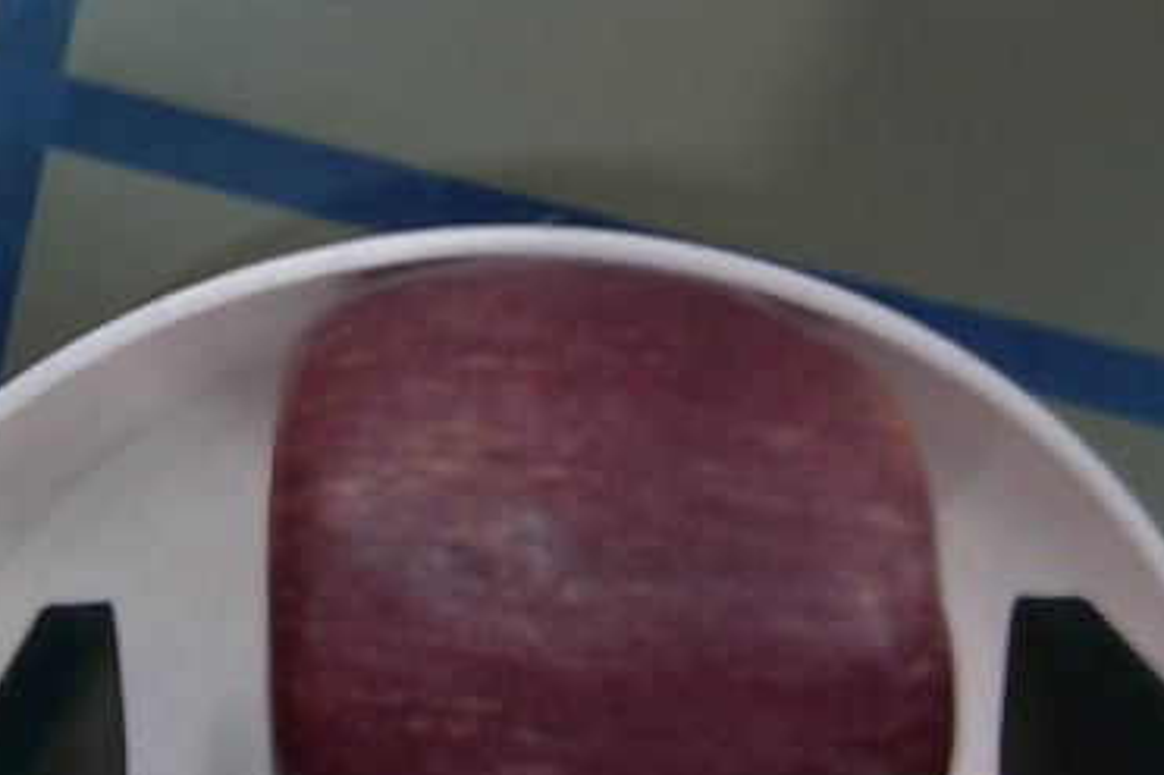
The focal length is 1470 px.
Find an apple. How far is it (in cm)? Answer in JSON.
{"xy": [610, 638], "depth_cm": 12.3}
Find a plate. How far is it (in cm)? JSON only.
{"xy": [108, 481], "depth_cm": 19.0}
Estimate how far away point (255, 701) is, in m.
0.21
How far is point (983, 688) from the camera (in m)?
0.20
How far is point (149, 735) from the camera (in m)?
0.21
